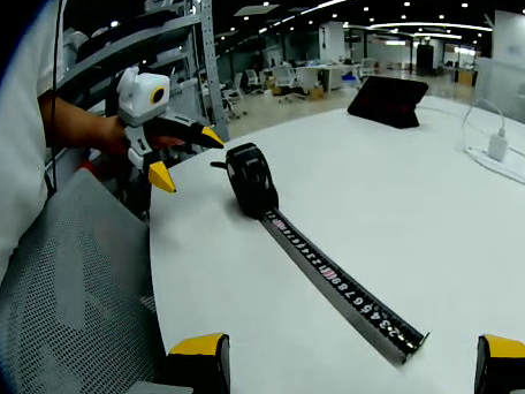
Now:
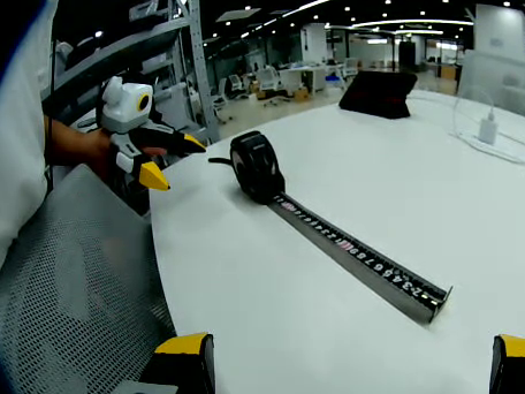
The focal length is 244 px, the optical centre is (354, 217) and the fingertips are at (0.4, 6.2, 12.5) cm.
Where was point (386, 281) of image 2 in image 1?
[363, 318]
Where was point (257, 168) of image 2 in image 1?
[250, 182]
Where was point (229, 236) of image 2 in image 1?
[221, 248]
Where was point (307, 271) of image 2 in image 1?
[291, 292]
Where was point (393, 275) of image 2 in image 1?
[371, 312]
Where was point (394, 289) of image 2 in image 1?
[370, 327]
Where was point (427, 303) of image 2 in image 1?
[402, 346]
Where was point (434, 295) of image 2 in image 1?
[410, 337]
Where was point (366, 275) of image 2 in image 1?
[345, 308]
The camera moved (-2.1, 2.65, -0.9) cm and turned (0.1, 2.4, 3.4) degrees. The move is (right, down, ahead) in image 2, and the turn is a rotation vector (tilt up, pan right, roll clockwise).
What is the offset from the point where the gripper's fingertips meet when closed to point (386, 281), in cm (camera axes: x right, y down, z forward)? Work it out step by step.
Match in image 1: (363, 318)
Lens distortion: too large to triangulate
Depth ≈ 18.4 cm
Right of the camera ≈ 2.5 cm
Down from the camera ≈ 5.0 cm
Offset = (right, down, depth) - fingertips = (2.5, 5.0, 18.4) - (0.4, 6.2, 12.5) = (2.1, -1.2, 5.9) cm
Between the fingers? no
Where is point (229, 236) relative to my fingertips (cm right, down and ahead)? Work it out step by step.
Match in image 1: (221, 248)
Lens distortion: too large to triangulate
Depth ≈ 25.2 cm
Right of the camera ≈ -14.2 cm
Down from the camera ≈ 2.2 cm
Offset = (right, down, depth) - fingertips = (-14.2, 2.2, 25.2) - (0.4, 6.2, 12.5) = (-14.6, -4.0, 12.7) cm
Between the fingers? no
